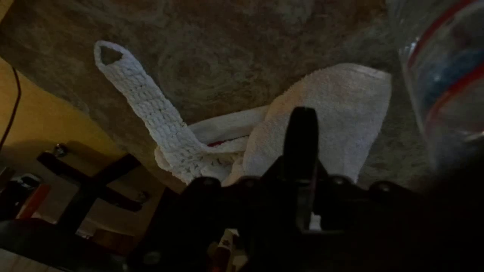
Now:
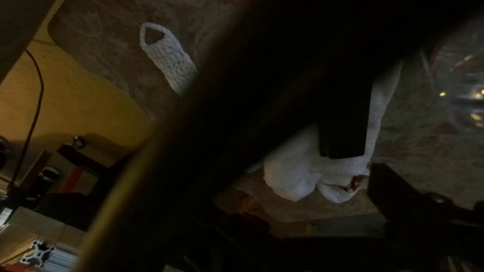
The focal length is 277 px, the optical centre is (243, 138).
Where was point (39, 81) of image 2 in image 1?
[18, 86]
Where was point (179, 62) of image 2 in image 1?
[141, 85]
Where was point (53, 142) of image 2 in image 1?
[34, 148]
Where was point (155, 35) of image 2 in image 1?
[112, 55]
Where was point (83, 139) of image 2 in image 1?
[65, 147]
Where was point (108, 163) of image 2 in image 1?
[90, 172]
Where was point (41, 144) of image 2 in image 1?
[21, 149]
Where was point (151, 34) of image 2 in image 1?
[109, 54]
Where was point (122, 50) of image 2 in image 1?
[78, 69]
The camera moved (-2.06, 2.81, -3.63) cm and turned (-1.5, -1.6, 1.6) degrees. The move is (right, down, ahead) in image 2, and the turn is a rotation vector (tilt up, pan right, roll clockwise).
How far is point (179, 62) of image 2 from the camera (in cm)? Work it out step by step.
Same point in image 1: (141, 85)
Lens distortion: small
Corrected for the turn = (141, 85) rotated by (1.5, 1.6, -1.6) degrees = (148, 81)
Shift in x = 148 − 179 = -31 px
Pixels from centre = 148 − 243 = -95 px
Depth = (focal length × move right − pixels from centre × move ahead) / shift = (277 × (-2.06) − (-95) × (-3.63)) / (-31) = (-570.62 − 344.85) / (-31) = -915.47 / (-31) = 29.5 cm
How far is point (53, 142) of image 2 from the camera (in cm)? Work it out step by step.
Same point in image 1: (34, 148)
Lens distortion: small
Corrected for the turn = (34, 148) rotated by (1.5, 1.6, -1.6) degrees = (46, 146)
Shift in x = 46 − 53 = -7 px, too small to triangulate
Estimated depth ≈ 169.4 cm
